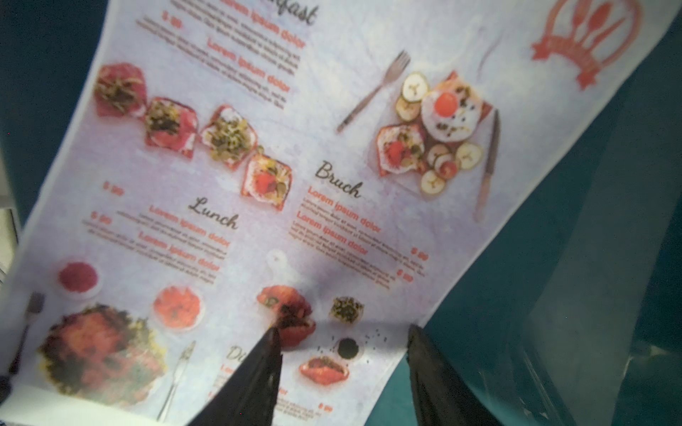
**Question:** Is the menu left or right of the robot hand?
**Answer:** Left

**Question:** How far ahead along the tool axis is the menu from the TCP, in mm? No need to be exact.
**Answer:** Approximately 12mm

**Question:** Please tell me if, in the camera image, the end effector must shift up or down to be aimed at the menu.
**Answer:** Up

